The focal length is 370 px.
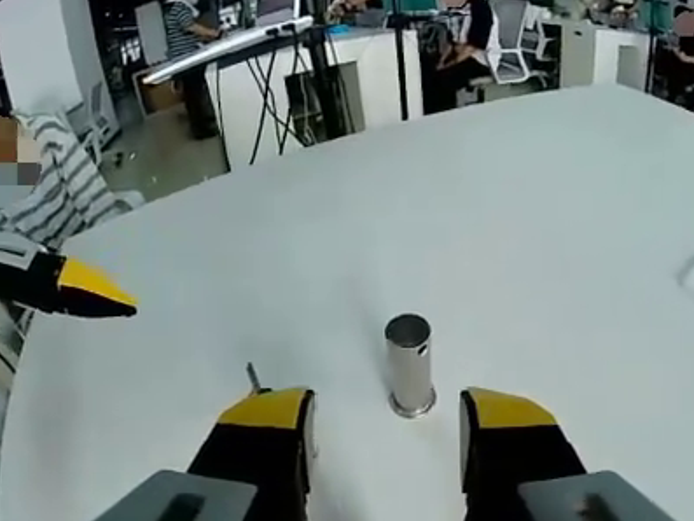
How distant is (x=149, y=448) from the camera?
0.184 metres

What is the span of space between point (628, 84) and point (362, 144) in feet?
11.800

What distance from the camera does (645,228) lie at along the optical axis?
0.862ft

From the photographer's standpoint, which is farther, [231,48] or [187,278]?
[231,48]

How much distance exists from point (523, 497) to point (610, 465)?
14.2cm

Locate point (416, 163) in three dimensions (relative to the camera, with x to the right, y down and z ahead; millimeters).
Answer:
(81, -113, 416)

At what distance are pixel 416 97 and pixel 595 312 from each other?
2006 millimetres

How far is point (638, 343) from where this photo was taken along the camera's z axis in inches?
7.17

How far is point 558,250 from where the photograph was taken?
0.265 m

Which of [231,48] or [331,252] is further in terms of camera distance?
[231,48]

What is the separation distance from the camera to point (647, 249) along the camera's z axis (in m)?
0.242

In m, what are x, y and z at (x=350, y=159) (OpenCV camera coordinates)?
(0.004, -0.125, 0.448)

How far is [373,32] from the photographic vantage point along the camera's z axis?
72.77 inches

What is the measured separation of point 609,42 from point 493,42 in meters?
1.432

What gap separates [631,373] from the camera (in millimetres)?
168

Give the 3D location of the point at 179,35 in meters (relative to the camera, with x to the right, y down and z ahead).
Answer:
(-1.525, -1.936, 2.580)

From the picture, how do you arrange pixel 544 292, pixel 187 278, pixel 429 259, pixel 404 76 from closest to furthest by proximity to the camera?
pixel 544 292 → pixel 429 259 → pixel 187 278 → pixel 404 76

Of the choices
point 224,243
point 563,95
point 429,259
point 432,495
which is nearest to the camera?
point 432,495

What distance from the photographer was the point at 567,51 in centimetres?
246.2

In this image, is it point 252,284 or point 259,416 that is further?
point 252,284

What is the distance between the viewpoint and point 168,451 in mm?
182

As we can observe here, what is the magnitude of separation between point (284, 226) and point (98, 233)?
276 mm

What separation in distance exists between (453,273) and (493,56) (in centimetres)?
229.9
